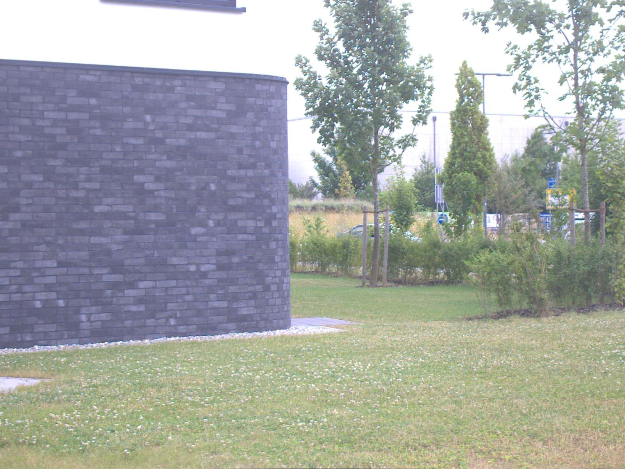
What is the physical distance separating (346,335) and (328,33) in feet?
36.7

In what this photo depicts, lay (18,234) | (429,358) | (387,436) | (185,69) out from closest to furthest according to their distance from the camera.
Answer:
(387,436) → (429,358) → (18,234) → (185,69)

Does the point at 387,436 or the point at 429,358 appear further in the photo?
the point at 429,358

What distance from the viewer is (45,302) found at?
1368 cm

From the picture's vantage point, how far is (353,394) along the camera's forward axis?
10.0 metres

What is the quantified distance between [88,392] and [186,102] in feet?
16.4

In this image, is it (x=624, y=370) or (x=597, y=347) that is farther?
(x=597, y=347)

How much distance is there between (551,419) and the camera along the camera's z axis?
8.69 m

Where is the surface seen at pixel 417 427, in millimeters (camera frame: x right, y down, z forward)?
(662, 1208, 8426)

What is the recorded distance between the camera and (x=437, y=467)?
24.0 feet

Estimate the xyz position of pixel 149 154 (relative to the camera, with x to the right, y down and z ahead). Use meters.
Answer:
(-1.74, -0.85, 14.28)

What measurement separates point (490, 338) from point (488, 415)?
5.30 m

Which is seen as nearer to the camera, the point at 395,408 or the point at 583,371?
the point at 395,408

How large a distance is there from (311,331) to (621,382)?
5.64 m

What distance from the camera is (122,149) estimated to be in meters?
14.2

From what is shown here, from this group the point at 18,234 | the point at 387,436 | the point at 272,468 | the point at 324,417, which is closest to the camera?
the point at 272,468

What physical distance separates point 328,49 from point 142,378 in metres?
14.1

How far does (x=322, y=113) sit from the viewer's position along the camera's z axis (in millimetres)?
24447

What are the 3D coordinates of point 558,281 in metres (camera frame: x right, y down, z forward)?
(3.00, 0.58, 16.34)

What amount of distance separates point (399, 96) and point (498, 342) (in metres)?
10.9

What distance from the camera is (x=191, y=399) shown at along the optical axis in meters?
9.74

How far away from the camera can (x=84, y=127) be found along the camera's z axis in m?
13.9

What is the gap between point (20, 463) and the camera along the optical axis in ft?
26.0
